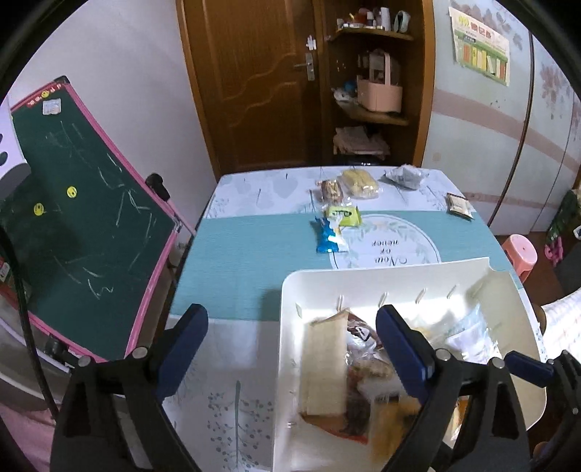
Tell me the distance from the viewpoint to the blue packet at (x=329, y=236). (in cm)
36.5 cm

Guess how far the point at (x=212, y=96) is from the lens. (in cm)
120.7 cm

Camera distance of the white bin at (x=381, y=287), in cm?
25.2 cm

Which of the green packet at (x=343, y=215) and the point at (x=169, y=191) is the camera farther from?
the point at (x=169, y=191)

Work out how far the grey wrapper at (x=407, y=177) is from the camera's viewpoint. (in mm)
446 mm

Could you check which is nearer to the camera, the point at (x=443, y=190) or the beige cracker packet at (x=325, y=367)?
the beige cracker packet at (x=325, y=367)

